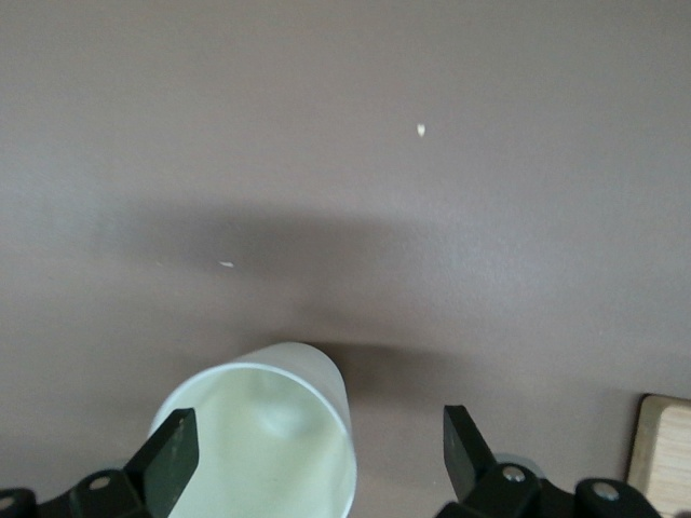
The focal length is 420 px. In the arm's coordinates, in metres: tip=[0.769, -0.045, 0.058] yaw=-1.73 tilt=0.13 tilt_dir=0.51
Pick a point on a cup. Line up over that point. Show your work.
Cup: at (276, 452)
Where the gripper would land: (331, 383)
Offset right in the picture ≈ -0.029 m
Offset up in the picture ≈ -0.038 m
Picture right, in the arm's axes = (cos(yaw), sin(yaw)) = (cos(-1.73), sin(-1.73)) = (-0.159, -0.987)
Picture up, in the arm's axes = (-sin(yaw), cos(yaw)) = (0.987, -0.159)
Move = offset right * picture right + offset up * picture up = -0.029 * (-0.159, -0.987) + (-0.038) * (0.987, -0.159) = (-0.033, 0.035) m
Goal = tip + move = (0.769, -0.045) + (-0.033, 0.035) = (0.736, -0.010) m
Distance to move = sqrt((-0.033)^2 + 0.035^2) = 0.048 m
Lined up before the move (within 0.02 m)? 0.048 >= 0.02, so no
